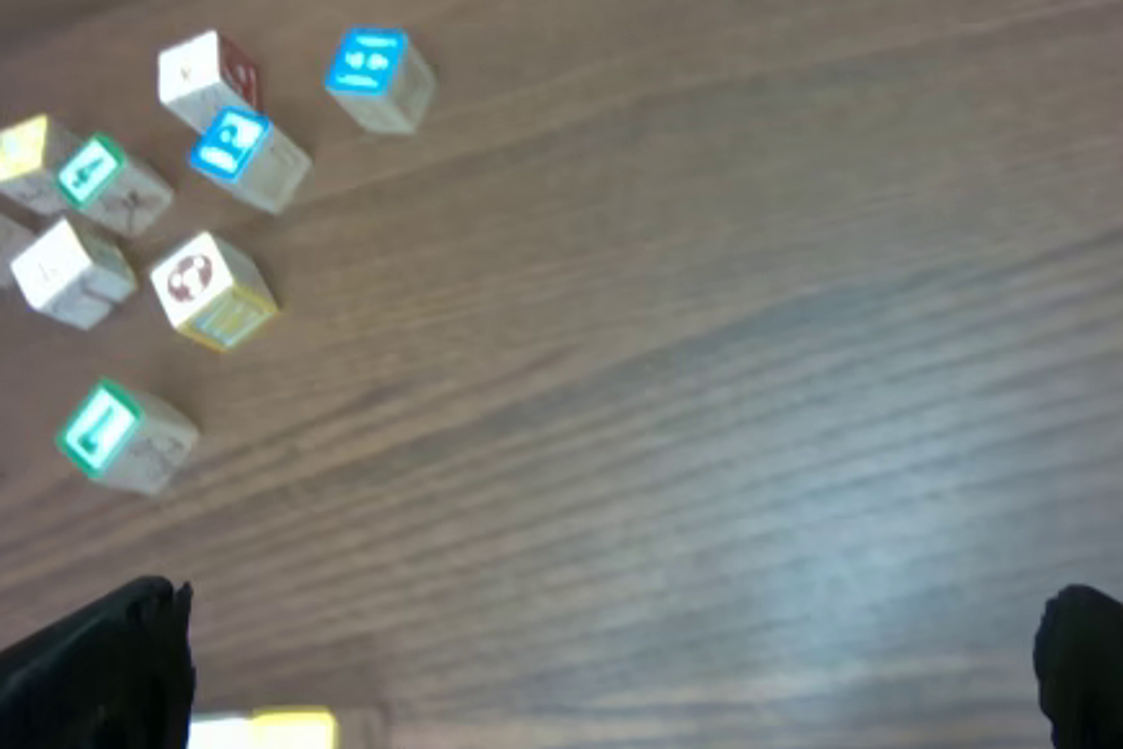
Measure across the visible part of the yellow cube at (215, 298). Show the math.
True span ~ 4.3 cm
Edges: (178, 248), (244, 337)
Span in pixels = sqrt((244 - 178)**2 + (337 - 248)**2) = 111 px
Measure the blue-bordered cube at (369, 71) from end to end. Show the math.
True span ~ 4.2 cm
Edges: (335, 52), (427, 104)
Span in pixels = sqrt((427 - 335)**2 + (104 - 52)**2) = 106 px
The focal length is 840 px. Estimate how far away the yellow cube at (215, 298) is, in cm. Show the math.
Distance = focal length * true span / span in pixels = 840 * 4.3 / 111 = 32.5 cm
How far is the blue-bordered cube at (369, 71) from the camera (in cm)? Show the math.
Distance = focal length * true span / span in pixels = 840 * 4.2 / 106 = 33.3 cm
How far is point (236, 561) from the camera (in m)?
0.310
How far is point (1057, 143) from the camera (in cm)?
29.0
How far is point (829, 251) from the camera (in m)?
0.296
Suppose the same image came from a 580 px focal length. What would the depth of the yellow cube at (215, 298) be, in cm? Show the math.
Distance = focal length * true span / span in pixels = 580 * 4.3 / 111 = 22.5 cm
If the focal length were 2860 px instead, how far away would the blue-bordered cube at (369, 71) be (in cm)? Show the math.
Distance = focal length * true span / span in pixels = 2860 * 4.2 / 106 = 113.3 cm
